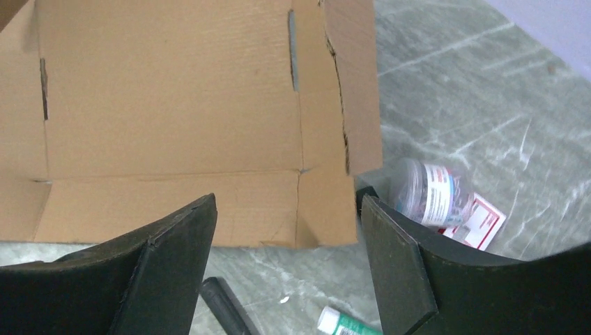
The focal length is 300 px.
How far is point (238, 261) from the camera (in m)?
0.278
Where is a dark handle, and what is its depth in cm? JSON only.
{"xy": [216, 298], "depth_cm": 25.8}
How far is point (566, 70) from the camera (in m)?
0.360
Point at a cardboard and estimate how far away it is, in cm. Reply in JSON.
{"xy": [175, 100], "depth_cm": 26.5}
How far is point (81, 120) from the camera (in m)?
0.293
